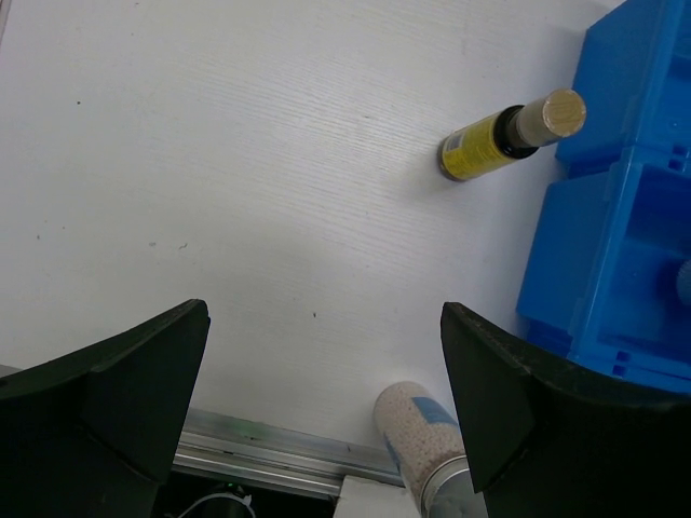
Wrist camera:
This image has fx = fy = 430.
Give a pixel on the metal rail, and its distance along the optical axis in inches.
(270, 442), 16 in
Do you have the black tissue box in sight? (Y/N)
N
